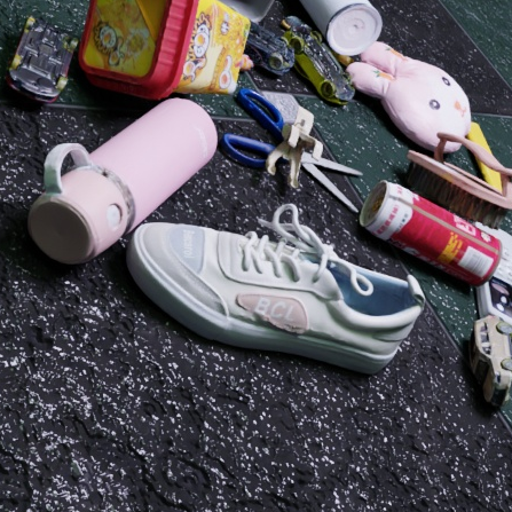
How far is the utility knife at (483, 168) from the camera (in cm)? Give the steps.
Edges: (471, 123), (501, 194)
Actual size parallel to the image plane ≈ 9.0 cm
Size in the image = √((501 - 471)² + (194 - 123)²) = 77 px
Focal length ≈ 1050 px
Depth = focal length × actual size / size in the image = 1050 × 9.0 / 77 = 122.7 cm
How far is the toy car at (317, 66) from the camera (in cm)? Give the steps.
Edges: (282, 19), (347, 103)
Actual size parallel to the image plane ≈ 11.7 cm
Size in the image = √((347 - 282)² + (103 - 19)²) = 106 px
Depth = focal length × actual size / size in the image = 1050 × 11.7 / 106 = 115.9 cm
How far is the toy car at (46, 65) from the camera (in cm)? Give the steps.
Edges: (56, 27), (30, 99)
Actual size parallel to the image plane ≈ 6.5 cm
Size in the image = √((56 - 30)² + (99 - 27)²) = 77 px
Depth = focal length × actual size / size in the image = 1050 × 6.5 / 77 = 88.6 cm
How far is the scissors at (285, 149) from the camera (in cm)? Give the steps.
Edges: (221, 145), (358, 209)
Actual size parallel to the image plane ≈ 14.7 cm
Size in the image = √((358 - 221)² + (209 - 145)²) = 151 px
Depth = focal length × actual size / size in the image = 1050 × 14.7 / 151 = 102.2 cm
